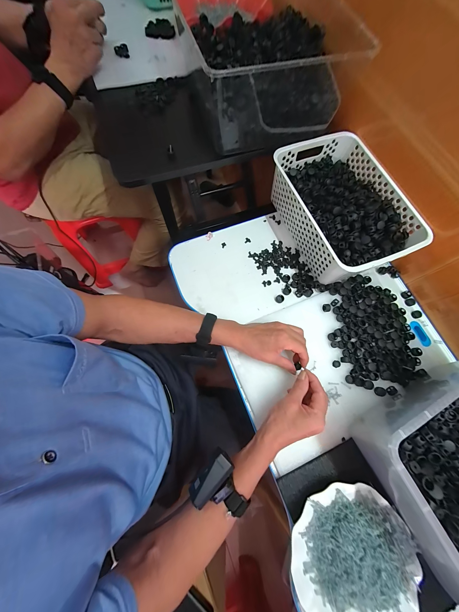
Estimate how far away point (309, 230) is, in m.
0.418
